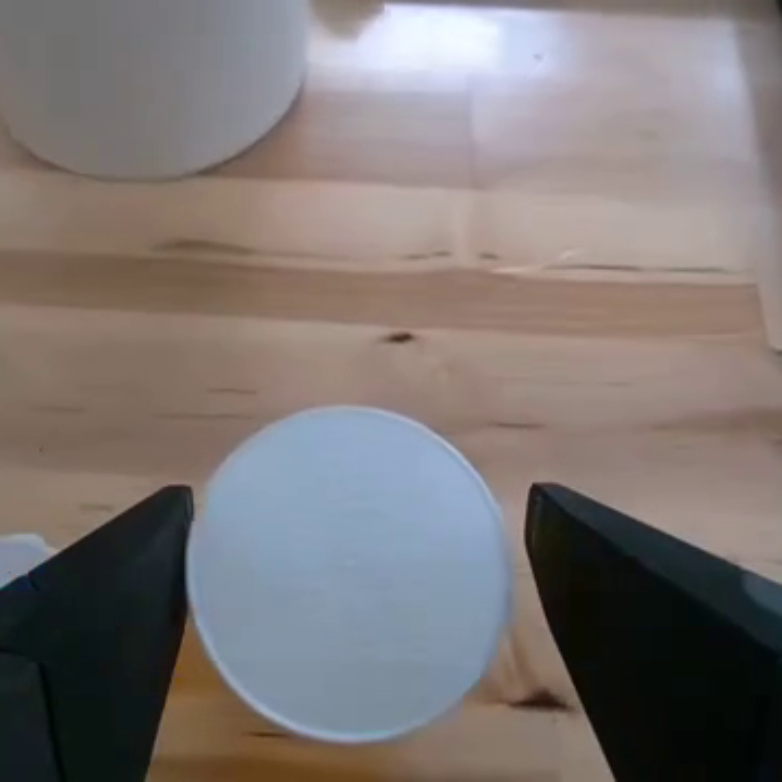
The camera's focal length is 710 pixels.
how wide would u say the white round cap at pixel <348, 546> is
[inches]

1.7 inches

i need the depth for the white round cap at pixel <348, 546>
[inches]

3.7 inches

